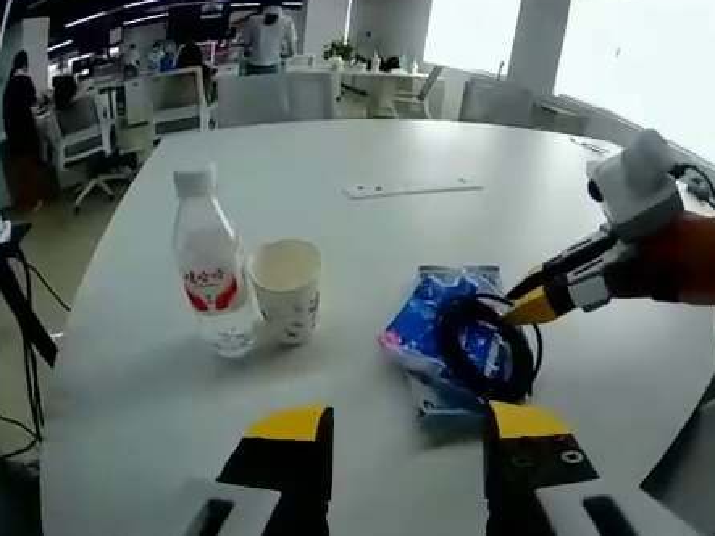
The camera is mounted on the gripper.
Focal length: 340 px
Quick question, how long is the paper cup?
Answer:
From one end to the other, the paper cup is roughly 3.7 inches.
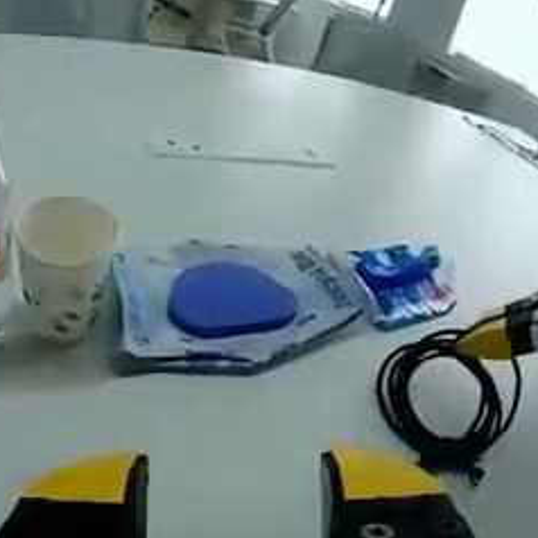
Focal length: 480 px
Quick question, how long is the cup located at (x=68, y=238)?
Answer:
From one end to the other, the cup located at (x=68, y=238) is roughly 3.8 inches.
